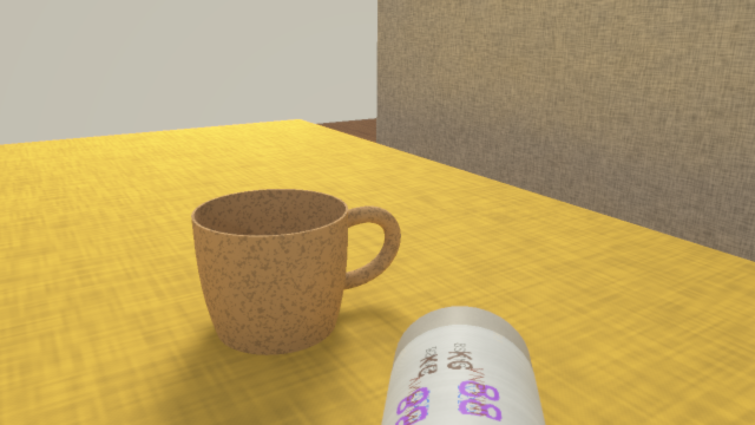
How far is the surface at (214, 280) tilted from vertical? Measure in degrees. 4°
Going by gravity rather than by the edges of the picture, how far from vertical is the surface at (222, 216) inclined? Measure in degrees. 1°
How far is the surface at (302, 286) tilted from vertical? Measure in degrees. 4°
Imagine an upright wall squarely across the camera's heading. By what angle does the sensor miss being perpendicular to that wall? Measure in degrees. 72°
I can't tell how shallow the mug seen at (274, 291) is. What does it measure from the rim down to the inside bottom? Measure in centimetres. 6.2 cm
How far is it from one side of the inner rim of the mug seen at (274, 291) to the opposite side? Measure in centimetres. 7.9 cm
